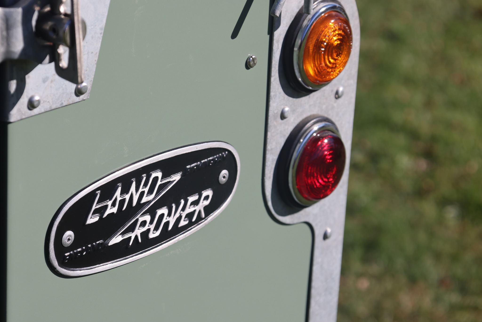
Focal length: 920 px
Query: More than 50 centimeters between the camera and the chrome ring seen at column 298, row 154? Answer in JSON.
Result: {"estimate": true}
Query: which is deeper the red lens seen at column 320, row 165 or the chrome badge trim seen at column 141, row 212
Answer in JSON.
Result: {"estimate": "red lens"}
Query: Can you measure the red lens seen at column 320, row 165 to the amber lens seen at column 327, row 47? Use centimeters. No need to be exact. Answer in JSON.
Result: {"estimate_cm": 10}
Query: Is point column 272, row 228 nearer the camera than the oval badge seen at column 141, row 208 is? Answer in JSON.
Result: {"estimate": false}
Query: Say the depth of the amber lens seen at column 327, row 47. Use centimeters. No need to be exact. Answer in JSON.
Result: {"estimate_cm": 69}
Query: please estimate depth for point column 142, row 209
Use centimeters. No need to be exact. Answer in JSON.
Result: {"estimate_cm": 62}
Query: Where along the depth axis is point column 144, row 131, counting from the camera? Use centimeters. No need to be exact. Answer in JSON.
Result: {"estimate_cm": 61}
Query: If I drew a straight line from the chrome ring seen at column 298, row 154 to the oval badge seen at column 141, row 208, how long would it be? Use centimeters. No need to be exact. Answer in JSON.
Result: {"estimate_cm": 15}
